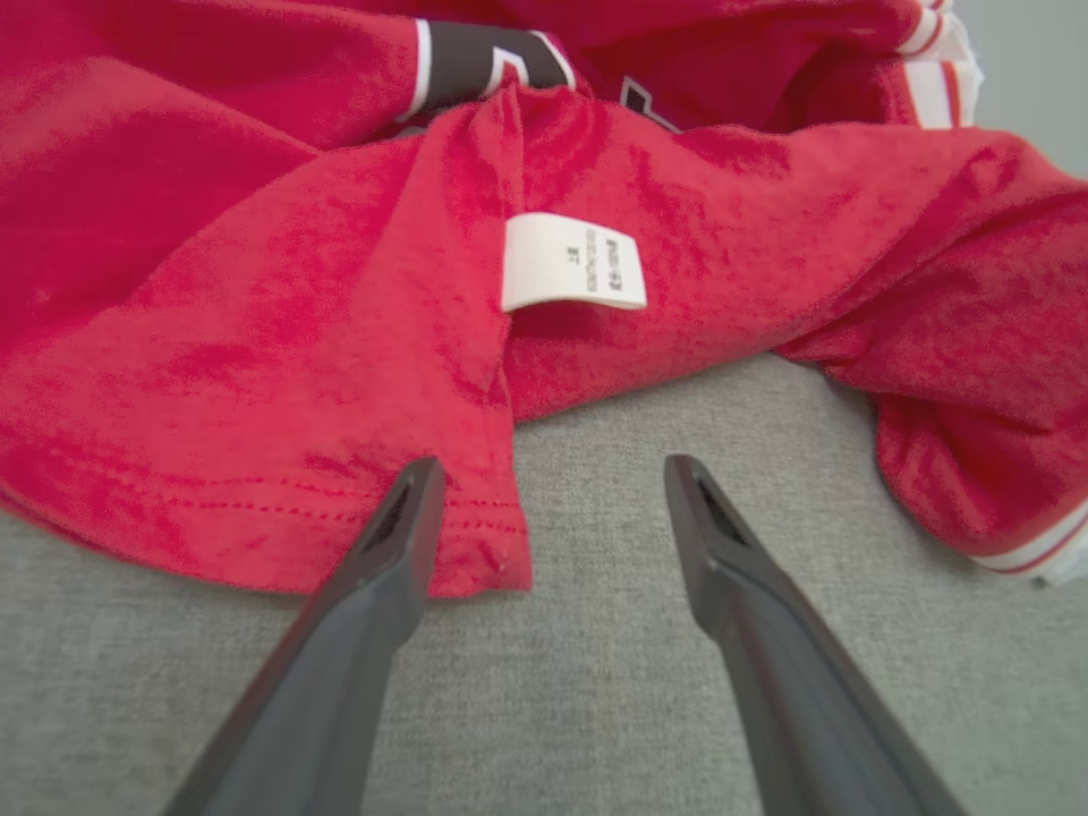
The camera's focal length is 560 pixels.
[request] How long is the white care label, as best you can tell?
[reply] About 30 millimetres
